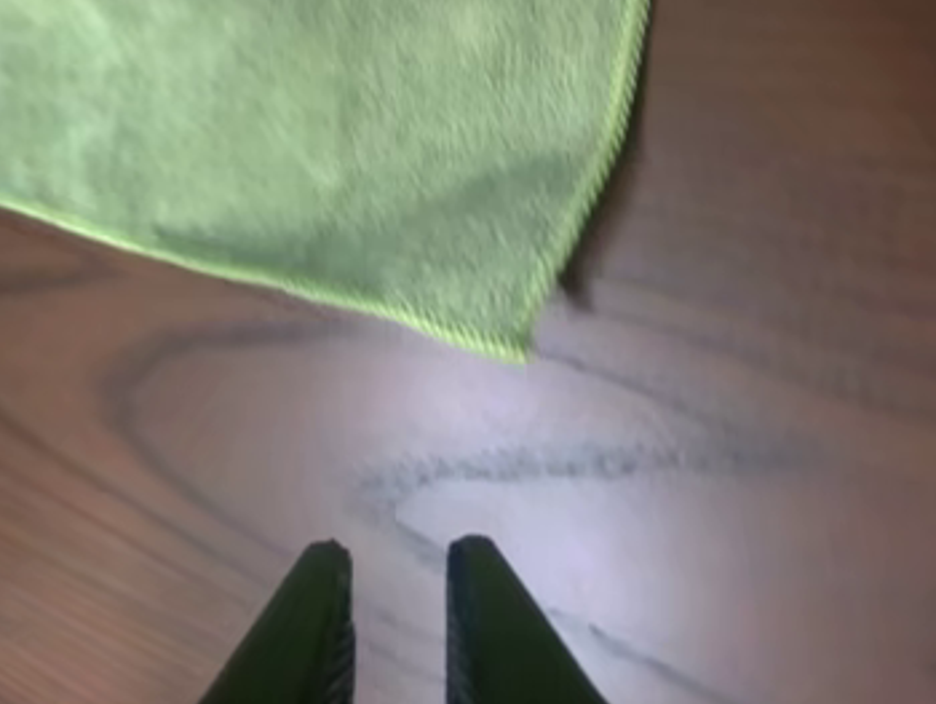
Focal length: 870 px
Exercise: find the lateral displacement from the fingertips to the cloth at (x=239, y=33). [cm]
3.9 left
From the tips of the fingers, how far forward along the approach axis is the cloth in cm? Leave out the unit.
15.7
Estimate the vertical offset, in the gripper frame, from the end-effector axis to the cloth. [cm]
3.7 up
